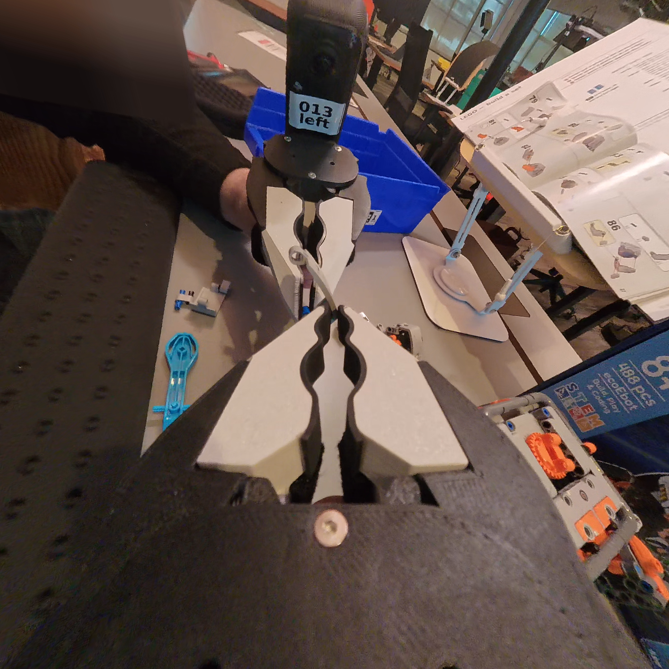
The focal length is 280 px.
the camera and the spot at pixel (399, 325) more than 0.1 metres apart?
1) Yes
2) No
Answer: 1) Yes
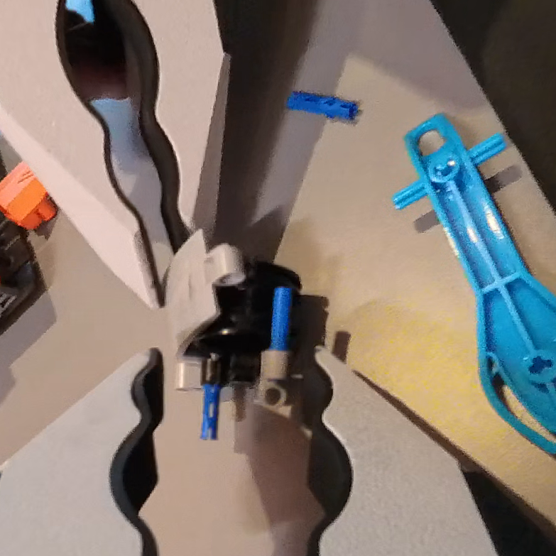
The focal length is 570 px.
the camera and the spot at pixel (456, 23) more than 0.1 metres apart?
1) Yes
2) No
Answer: 1) Yes
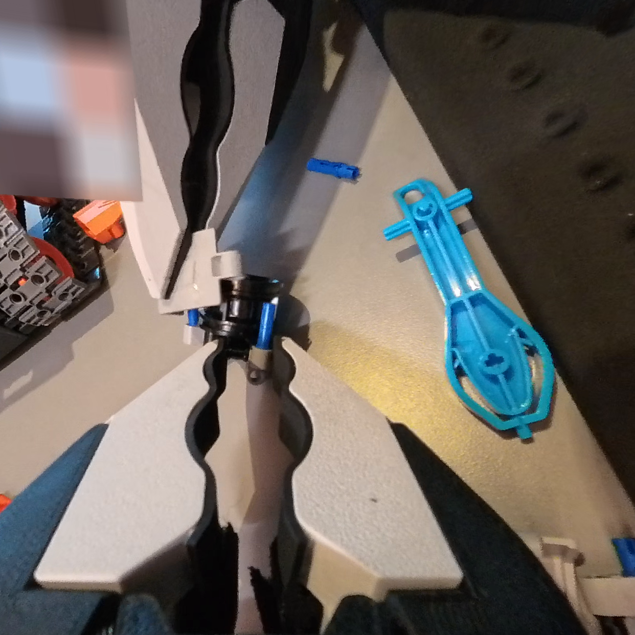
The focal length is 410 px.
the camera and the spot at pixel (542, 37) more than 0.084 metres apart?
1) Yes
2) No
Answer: 1) Yes
